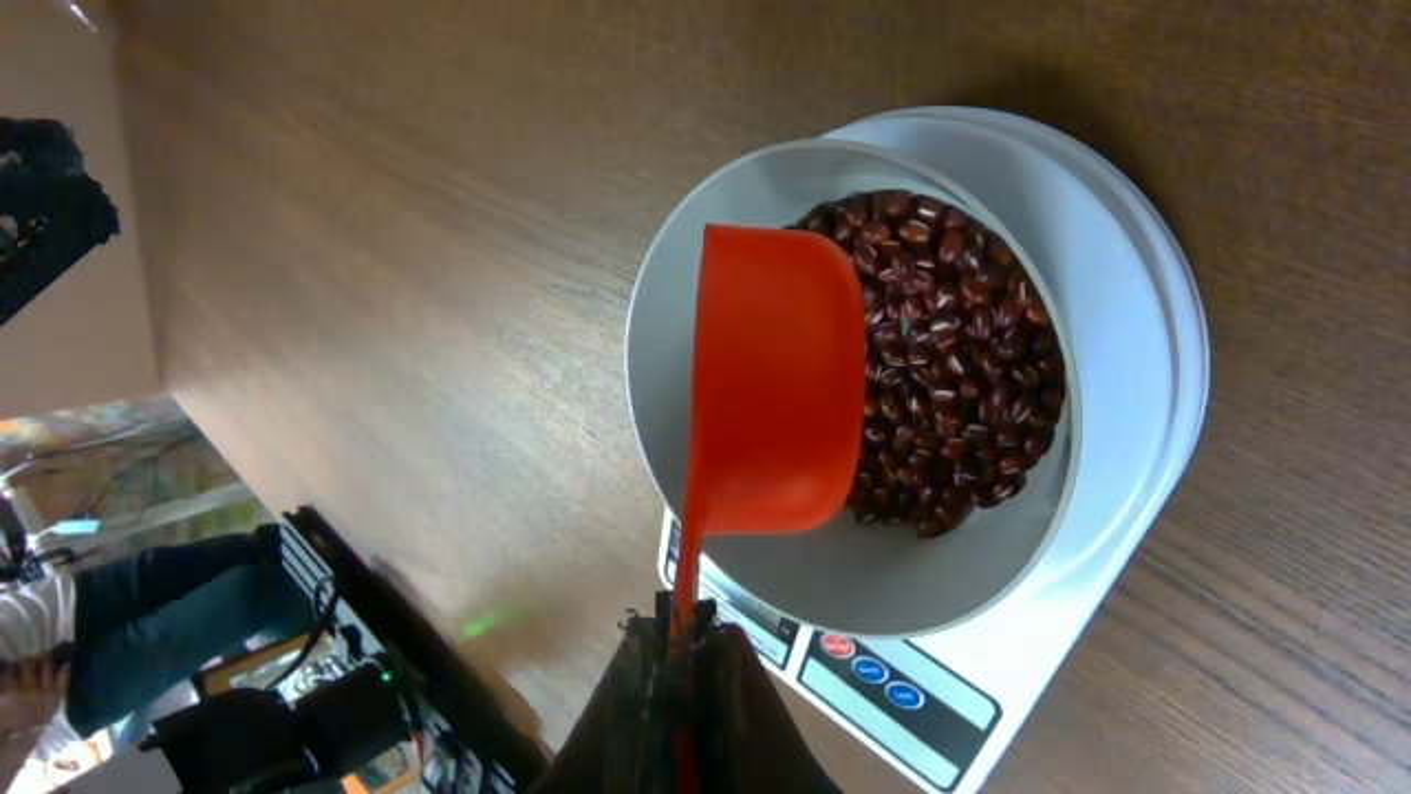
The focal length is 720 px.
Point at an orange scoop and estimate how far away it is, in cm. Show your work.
Location: (781, 338)
Edges: (691, 432), (858, 445)
Size in the image = √((858 - 691)² + (445 - 432)²) = 168 px
True size ≈ 2.7 cm
Distance from the camera = focal length × true size / size in the image = 720 × 2.7 / 168 = 11.6 cm
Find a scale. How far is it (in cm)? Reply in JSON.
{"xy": [933, 693], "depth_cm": 24.4}
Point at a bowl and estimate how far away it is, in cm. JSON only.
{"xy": [860, 581], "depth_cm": 19.7}
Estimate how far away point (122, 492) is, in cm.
203.9
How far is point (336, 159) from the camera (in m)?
0.46
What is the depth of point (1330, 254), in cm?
16.9
